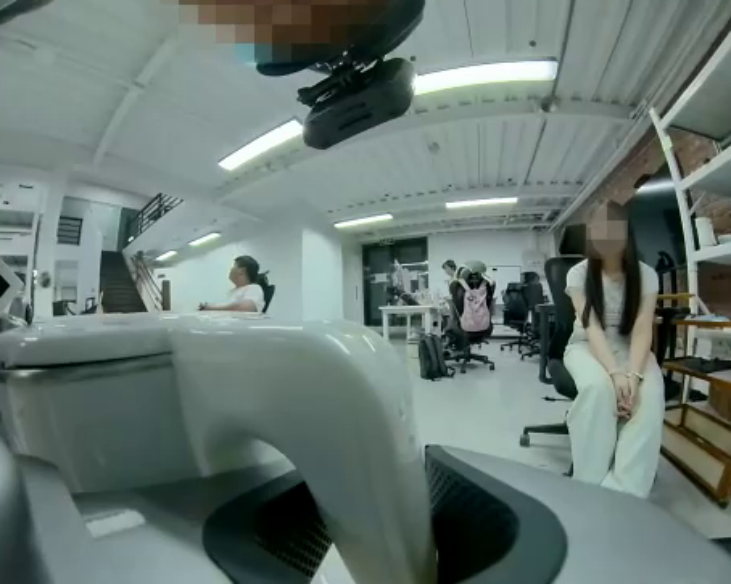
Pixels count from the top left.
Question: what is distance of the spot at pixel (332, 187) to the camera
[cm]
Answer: Roughly 419 cm

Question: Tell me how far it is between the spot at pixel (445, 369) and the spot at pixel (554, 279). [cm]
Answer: Roughly 147 cm

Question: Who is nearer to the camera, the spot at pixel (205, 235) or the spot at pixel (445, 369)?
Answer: The spot at pixel (445, 369)

